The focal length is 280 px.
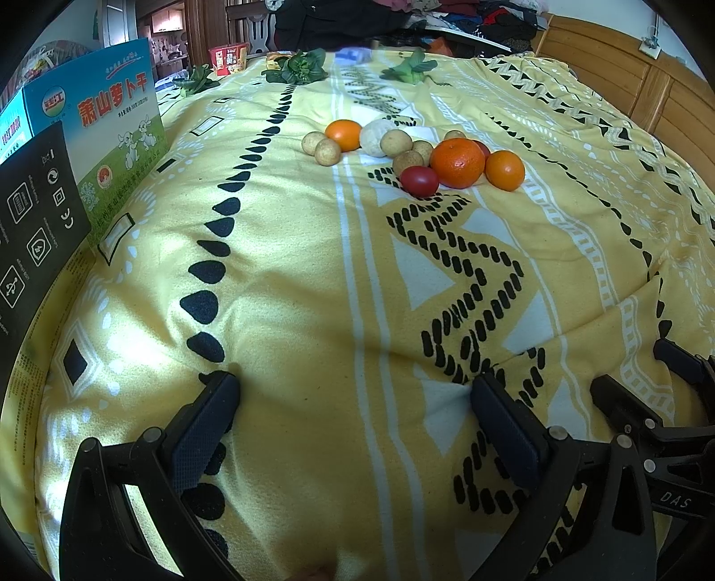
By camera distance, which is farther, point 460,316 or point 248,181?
point 248,181

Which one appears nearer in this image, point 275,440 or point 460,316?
point 275,440

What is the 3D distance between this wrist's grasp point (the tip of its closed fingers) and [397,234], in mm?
70

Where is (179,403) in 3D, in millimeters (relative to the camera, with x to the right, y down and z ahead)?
(-66, 40, 82)

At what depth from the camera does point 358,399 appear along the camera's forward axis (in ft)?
0.296

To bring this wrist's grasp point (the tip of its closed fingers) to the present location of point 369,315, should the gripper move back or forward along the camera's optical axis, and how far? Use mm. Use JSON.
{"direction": "back", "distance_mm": 25}

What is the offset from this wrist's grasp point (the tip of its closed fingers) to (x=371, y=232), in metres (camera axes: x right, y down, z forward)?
(0.008, -0.067, 0.004)

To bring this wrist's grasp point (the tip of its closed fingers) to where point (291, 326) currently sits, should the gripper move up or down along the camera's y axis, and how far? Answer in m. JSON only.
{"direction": "up", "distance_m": 0.024}

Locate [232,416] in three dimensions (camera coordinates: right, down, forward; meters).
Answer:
(-0.043, 0.041, 0.083)

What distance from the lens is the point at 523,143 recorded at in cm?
26.9

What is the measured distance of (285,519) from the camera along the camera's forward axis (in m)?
0.063

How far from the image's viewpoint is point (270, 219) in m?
0.139

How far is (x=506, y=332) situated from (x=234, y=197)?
16.5 cm

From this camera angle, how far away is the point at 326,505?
0.068 m

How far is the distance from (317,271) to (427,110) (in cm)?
31.3

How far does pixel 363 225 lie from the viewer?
0.137 m

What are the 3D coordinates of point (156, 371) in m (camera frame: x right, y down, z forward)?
(-0.082, 0.030, 0.088)

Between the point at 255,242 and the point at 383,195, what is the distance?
8.1 cm

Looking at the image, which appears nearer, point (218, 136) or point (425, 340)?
point (425, 340)

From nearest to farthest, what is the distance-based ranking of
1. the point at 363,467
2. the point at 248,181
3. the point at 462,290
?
the point at 363,467 < the point at 462,290 < the point at 248,181

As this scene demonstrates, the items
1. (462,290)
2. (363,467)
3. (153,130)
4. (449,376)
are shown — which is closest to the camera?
(363,467)

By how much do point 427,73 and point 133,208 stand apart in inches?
29.60

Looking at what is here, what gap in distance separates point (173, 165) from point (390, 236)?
7.96 inches

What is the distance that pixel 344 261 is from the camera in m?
0.122

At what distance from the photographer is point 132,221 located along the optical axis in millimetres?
132

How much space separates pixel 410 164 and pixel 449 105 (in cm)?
25.3

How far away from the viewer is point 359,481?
73 millimetres
